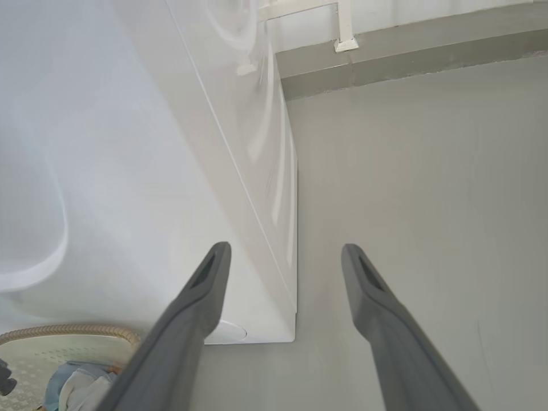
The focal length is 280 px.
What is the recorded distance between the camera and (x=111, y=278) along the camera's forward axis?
23.8 centimetres

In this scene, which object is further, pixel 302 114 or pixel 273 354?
pixel 302 114

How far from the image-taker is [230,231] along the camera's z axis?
0.620ft

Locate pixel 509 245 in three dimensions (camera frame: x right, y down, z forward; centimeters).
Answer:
(34.5, 5.9, 39.2)

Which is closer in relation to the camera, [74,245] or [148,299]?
[74,245]

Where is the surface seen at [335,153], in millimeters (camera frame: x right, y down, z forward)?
(146, -120, 642)

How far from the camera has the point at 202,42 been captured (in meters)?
0.178

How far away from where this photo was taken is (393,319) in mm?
68

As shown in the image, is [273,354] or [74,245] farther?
[273,354]

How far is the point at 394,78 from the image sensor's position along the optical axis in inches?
31.88

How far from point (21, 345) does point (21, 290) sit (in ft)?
0.427

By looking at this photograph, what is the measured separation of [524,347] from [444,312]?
0.286 ft

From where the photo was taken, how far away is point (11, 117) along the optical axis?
0.152 m

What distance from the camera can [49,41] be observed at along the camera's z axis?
10.7 cm

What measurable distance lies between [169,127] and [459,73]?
91.9 centimetres

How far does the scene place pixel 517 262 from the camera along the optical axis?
0.371 metres

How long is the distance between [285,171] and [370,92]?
0.514 m

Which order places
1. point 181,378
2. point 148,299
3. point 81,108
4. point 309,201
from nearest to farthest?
point 181,378, point 81,108, point 148,299, point 309,201

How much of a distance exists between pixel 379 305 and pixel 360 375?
12.73 inches

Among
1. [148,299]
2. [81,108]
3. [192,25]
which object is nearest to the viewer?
[81,108]

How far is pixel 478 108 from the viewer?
636 millimetres

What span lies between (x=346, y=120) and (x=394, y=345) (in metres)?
0.725

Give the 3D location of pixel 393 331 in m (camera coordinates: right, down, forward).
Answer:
(0.029, 0.030, 0.066)
